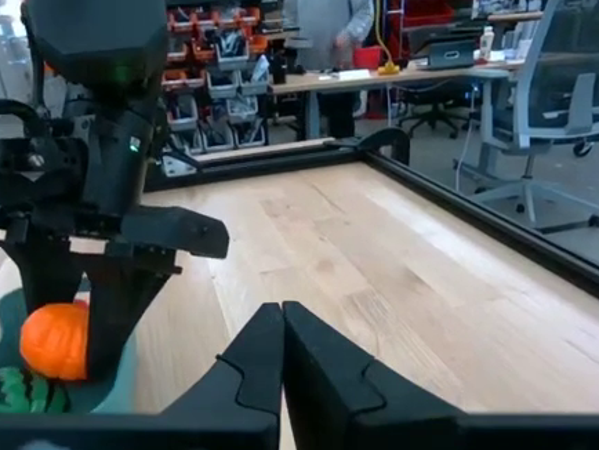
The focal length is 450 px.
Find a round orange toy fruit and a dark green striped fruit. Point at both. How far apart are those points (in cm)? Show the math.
Round orange toy fruit: at (54, 344), depth ≈ 25.1 cm
Dark green striped fruit: at (14, 392), depth ≈ 24.4 cm
Gap across the image ≈ 3.2 cm
Depth gap = 25.1 - 24.4 = 0.7 cm
Distance = √(gap across the image² + depth gap²) = √(3.2² + 0.7²) = 3.3 cm
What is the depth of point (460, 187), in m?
2.606
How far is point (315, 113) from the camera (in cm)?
247.2
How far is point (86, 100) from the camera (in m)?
0.256
